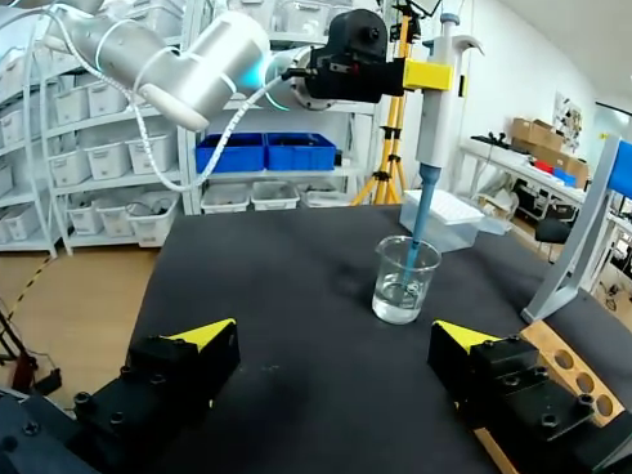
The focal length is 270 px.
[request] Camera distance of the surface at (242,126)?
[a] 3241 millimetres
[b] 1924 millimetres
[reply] [b] 1924 millimetres
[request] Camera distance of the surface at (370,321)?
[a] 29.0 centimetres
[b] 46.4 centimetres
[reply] [a] 29.0 centimetres
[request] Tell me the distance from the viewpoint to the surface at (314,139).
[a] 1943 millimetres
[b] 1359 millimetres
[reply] [a] 1943 millimetres
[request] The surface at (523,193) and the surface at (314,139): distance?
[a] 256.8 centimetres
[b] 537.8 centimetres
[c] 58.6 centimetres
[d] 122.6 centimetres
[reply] [a] 256.8 centimetres
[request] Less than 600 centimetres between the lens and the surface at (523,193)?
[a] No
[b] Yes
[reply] [b] Yes
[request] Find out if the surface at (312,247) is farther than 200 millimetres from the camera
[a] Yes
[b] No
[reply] [a] Yes
